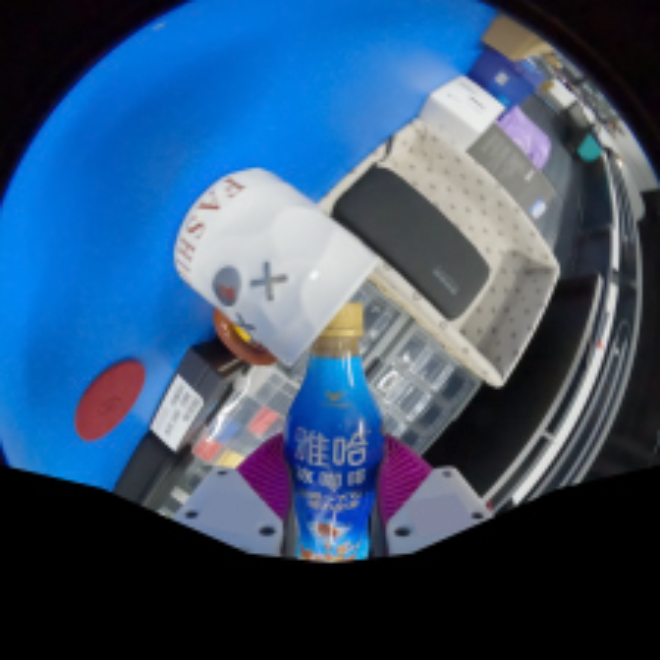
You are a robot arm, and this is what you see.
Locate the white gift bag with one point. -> No white gift bag in view
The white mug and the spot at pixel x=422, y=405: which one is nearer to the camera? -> The white mug
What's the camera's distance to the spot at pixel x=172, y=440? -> Approximately 201 millimeters
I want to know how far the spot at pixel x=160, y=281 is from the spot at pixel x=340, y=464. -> Approximately 120 millimeters
